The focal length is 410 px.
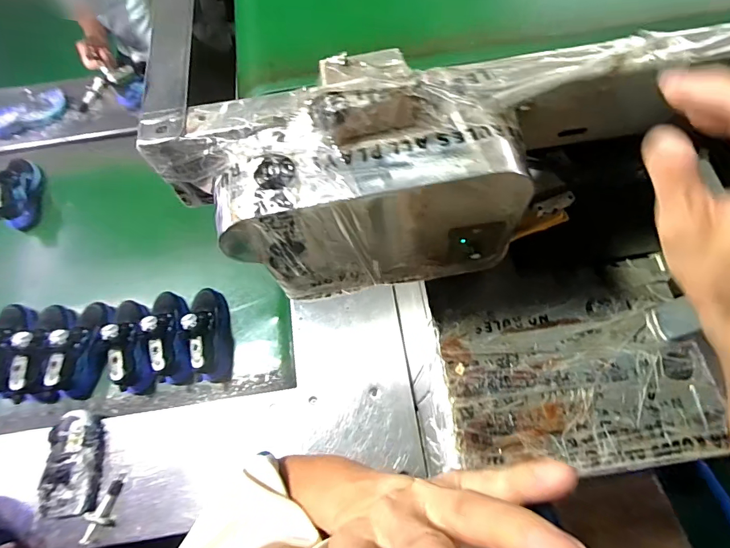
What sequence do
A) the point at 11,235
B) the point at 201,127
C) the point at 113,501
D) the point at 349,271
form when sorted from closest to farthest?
the point at 201,127 → the point at 349,271 → the point at 113,501 → the point at 11,235

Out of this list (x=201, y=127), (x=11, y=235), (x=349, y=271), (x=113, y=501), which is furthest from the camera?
(x=11, y=235)

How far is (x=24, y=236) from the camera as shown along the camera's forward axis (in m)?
1.060

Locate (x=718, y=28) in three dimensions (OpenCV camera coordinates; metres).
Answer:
(0.309, -0.214, 0.360)

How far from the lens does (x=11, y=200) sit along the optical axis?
104.2 centimetres

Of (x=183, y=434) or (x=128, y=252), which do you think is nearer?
(x=183, y=434)

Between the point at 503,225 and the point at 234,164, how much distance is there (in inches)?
10.10

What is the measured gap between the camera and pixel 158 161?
0.362 metres

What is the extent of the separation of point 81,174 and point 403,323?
960 millimetres

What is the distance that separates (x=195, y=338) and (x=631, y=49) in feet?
2.808

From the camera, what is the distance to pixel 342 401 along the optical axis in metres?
0.885

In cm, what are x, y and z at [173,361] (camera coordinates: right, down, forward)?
(-41.0, 18.7, 88.3)

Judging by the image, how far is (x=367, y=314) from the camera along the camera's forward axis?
0.956 metres

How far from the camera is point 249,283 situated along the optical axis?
3.186 ft

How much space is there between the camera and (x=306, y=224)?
0.352 meters

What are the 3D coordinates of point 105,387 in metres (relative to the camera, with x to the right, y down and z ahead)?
(-0.591, 0.258, 0.938)

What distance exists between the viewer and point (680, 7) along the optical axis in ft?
1.541

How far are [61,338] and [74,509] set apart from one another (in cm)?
34.2

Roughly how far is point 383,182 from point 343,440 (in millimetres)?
674

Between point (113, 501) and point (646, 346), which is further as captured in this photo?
point (113, 501)

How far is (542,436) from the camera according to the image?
46.1cm

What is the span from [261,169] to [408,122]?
12.5cm

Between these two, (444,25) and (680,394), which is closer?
(680,394)
